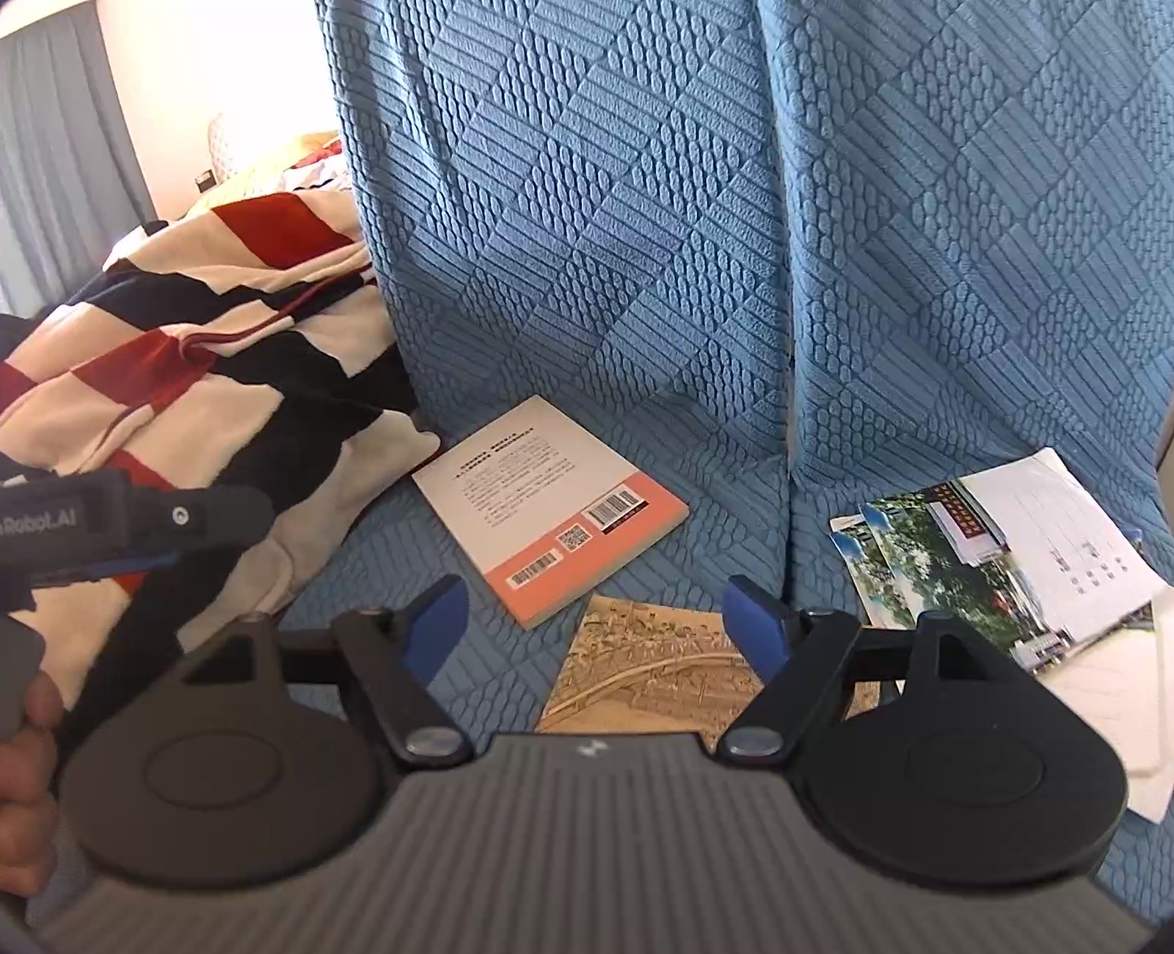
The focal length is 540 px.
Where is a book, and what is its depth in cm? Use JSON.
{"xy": [548, 511], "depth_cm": 42.0}
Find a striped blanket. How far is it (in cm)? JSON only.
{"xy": [230, 352], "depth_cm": 39.1}
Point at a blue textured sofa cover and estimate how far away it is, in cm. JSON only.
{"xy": [821, 256], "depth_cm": 28.9}
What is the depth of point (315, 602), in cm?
40.8
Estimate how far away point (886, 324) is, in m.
0.300
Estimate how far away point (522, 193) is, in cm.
35.4
